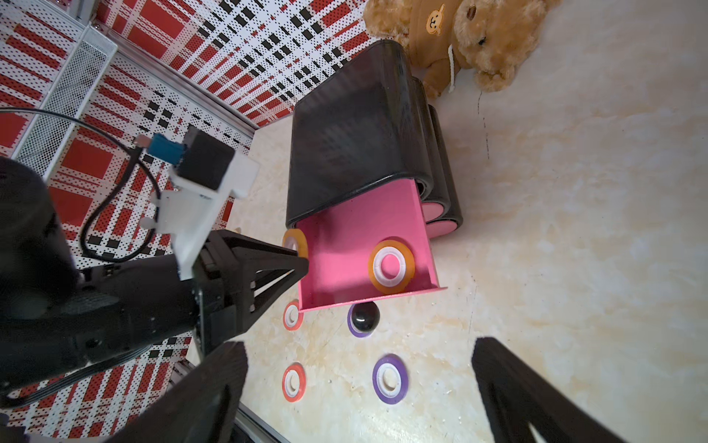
The z-distance from the camera to the spot at pixel (356, 281) is thirty centimetres.
Depth-wise, of the spot at pixel (474, 102) and the spot at pixel (302, 222), the nearer is the spot at pixel (302, 222).
A straight line from the spot at pixel (302, 222) to the black cabinet seen at (352, 126) would be thirteen centimetres long.
Depth comparison of the spot at pixel (482, 304) and the spot at pixel (79, 57): the farther is the spot at pixel (79, 57).
The z-distance from the camera to the black cabinet seen at (352, 126) is thirty centimetres.
